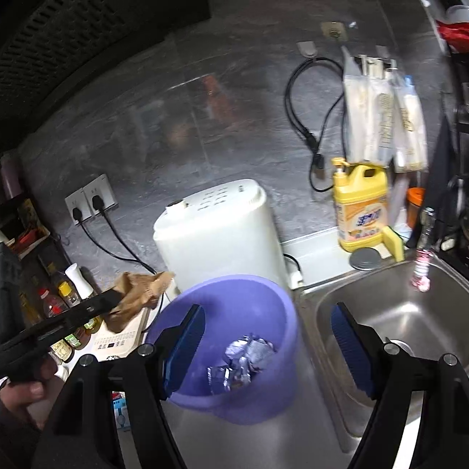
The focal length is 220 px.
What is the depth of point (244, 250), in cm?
32.9
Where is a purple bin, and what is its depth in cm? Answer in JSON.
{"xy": [241, 305], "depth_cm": 33.0}
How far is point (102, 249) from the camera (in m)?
0.518
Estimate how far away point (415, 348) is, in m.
0.420
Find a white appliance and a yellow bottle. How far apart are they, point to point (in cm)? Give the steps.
White appliance: pixel (219, 232), depth ≈ 30.7 cm
Yellow bottle: pixel (359, 192), depth ≈ 47.6 cm
Difference across the image ≈ 30.2 cm
Depth difference = 47.6 - 30.7 = 16.9 cm
Total distance = √(difference across the image² + depth difference²) = √(30.2² + 16.9²) = 34.6 cm
